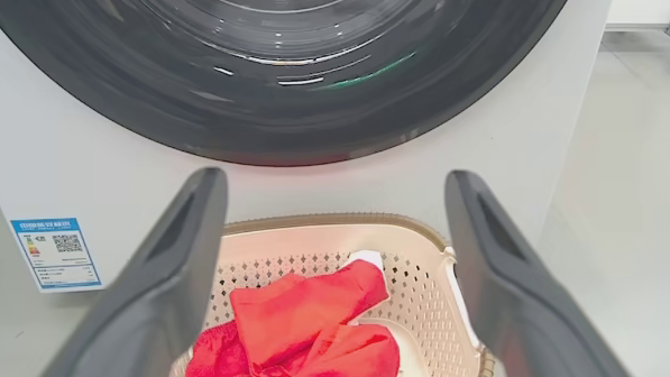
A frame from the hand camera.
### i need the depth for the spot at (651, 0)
112.9cm

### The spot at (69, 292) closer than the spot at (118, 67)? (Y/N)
N

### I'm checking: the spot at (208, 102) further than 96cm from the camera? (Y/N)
N

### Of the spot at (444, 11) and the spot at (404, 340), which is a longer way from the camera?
The spot at (404, 340)

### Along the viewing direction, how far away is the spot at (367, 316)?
60.2cm

